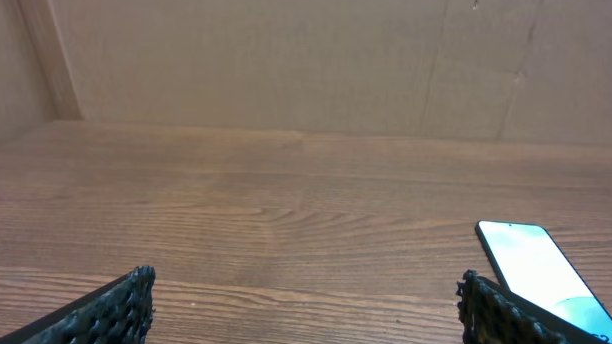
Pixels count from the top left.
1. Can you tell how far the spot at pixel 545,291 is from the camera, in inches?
11.4 in.
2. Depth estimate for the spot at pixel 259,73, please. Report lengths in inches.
23.0 in.
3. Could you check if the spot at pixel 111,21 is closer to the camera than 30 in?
Yes.
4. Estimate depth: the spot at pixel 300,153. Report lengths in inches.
21.4 in.
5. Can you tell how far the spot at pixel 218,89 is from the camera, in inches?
23.8 in.
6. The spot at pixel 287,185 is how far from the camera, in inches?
17.9 in.
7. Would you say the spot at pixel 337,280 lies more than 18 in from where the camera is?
No.
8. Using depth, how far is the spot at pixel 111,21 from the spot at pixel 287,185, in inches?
17.0 in.
